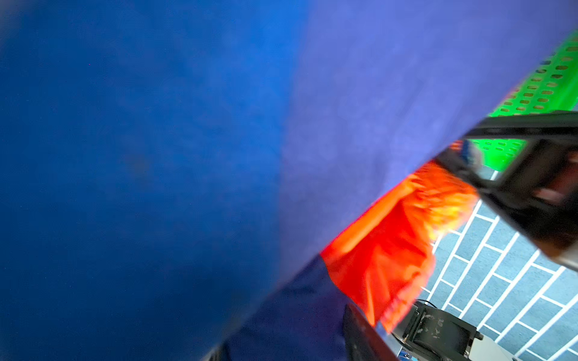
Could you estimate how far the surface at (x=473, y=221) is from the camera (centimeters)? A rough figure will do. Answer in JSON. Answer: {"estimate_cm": 51}
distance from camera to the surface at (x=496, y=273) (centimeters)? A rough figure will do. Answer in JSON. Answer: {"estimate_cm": 52}
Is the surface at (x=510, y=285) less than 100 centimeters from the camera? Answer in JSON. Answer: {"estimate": true}
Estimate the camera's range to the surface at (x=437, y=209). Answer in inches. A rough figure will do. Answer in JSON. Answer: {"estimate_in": 5}
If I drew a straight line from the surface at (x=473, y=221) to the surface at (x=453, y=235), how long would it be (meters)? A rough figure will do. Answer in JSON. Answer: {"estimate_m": 0.06}
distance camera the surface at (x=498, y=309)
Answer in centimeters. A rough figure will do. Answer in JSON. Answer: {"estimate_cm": 54}
